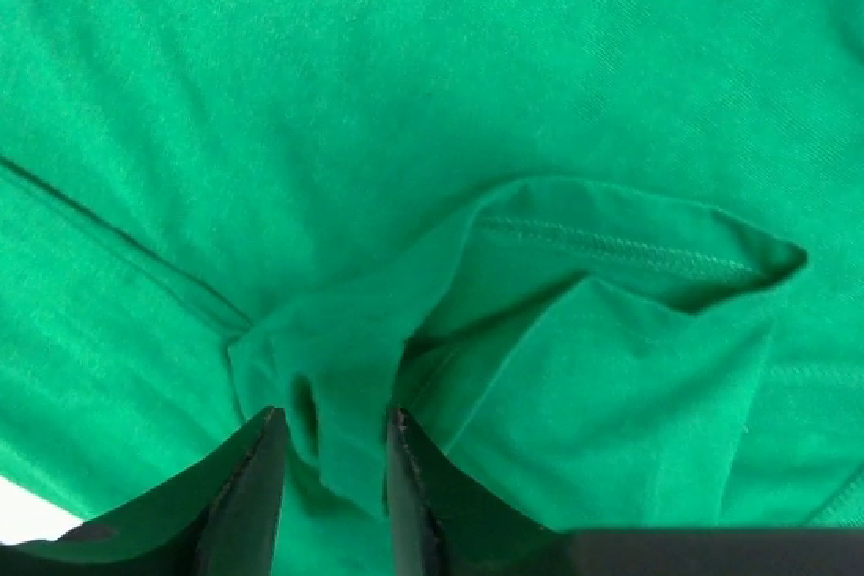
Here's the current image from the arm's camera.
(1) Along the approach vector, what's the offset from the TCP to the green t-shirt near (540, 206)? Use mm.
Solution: 53 mm.
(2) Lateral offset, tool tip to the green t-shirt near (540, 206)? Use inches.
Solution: Right by 2.1 in.
